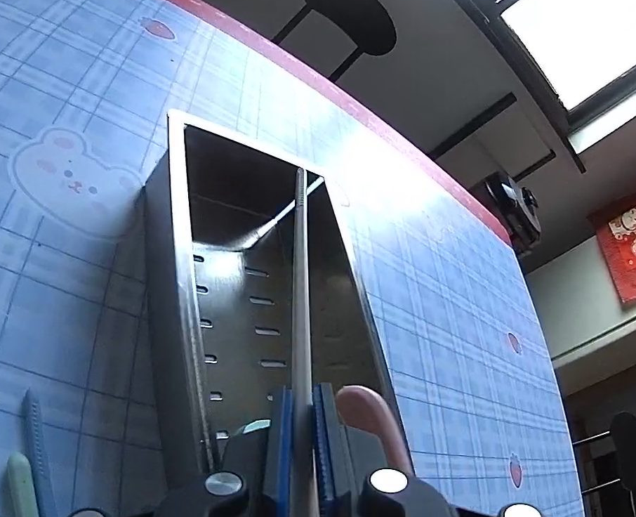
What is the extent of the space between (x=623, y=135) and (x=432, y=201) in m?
1.473

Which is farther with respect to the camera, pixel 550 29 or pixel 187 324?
pixel 550 29

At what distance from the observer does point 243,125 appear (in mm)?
279

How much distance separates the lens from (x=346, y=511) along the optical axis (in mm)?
72

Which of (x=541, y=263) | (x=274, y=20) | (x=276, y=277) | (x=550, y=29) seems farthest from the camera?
(x=541, y=263)

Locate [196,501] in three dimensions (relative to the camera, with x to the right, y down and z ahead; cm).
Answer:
(-2.2, 4.5, 6.9)

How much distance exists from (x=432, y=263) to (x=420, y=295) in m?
0.055

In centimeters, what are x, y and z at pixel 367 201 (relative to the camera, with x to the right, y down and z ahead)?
(4.0, -4.6, 34.3)

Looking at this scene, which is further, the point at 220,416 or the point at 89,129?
the point at 89,129

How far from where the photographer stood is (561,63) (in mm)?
1290

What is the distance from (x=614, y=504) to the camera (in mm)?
2242

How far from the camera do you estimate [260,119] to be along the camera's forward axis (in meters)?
0.297

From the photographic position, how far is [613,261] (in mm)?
1464

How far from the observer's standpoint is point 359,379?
183mm

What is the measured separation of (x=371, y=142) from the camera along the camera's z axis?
1.364 feet

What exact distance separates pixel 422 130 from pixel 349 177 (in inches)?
44.03

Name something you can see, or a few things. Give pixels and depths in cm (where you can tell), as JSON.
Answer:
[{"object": "long steel utensil tray", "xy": [187, 293], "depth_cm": 13.2}, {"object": "blue chopstick", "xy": [36, 441], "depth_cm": 10.5}, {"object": "pale chopstick", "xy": [302, 322]}]

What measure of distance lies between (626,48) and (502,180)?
32.84 inches
